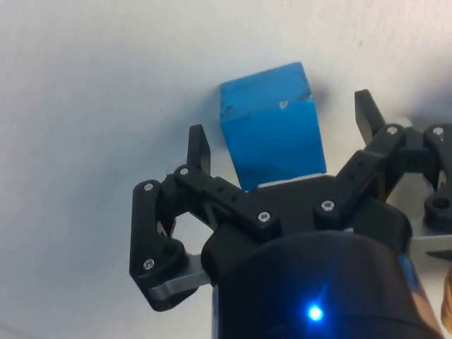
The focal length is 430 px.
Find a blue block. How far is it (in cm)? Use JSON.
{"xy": [269, 121], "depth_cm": 22.3}
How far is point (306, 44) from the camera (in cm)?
24.9
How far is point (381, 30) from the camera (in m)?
0.244
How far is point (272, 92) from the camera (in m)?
0.233
